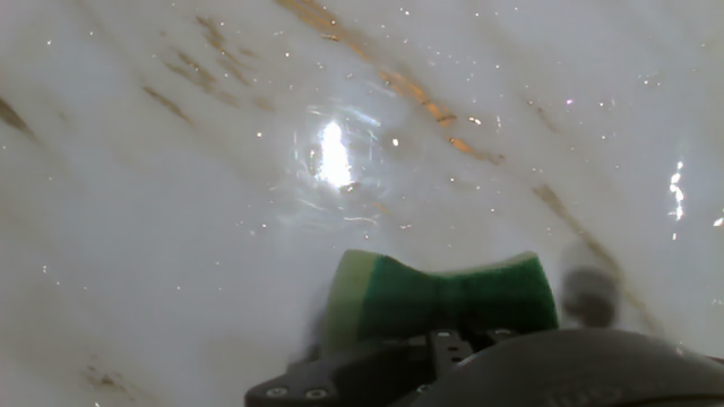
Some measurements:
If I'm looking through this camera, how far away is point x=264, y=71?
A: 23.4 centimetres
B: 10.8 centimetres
A
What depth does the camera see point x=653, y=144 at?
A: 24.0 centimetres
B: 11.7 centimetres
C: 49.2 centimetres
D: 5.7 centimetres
A
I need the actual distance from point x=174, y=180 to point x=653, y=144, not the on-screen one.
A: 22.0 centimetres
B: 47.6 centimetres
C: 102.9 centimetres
A
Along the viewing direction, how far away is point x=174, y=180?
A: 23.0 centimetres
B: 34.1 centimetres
A
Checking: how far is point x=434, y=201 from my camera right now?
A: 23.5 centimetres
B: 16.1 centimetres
A
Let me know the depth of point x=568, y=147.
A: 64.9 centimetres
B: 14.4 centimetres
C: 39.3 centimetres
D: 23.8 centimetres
D
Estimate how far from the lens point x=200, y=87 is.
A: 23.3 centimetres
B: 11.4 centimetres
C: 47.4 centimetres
A
